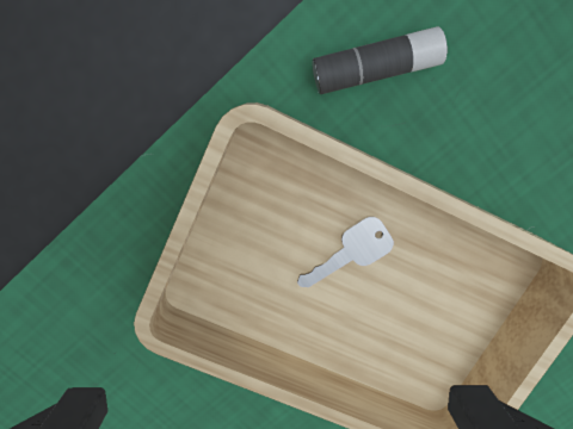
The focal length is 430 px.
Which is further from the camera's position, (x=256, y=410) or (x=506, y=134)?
(x=256, y=410)

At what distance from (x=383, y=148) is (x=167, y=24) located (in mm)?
104

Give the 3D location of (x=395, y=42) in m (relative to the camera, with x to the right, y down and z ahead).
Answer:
(0.042, -0.066, 0.166)

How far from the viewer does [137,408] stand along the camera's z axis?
0.722 ft

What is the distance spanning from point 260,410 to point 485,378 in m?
0.111

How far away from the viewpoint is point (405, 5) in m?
0.174

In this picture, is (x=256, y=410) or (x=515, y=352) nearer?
(x=515, y=352)

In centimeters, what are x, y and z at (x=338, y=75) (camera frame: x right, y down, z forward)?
(2.0, -5.3, 16.6)

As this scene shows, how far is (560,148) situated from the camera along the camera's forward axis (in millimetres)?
192

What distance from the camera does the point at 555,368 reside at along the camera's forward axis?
0.733 ft

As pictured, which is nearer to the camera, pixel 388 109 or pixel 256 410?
pixel 388 109

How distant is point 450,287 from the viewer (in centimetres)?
20.5

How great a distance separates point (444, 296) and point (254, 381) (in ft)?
0.318

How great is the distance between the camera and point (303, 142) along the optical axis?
6.10 inches

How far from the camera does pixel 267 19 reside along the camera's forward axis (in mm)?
175

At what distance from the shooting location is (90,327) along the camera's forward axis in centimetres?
20.6

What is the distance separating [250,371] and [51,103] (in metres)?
0.142

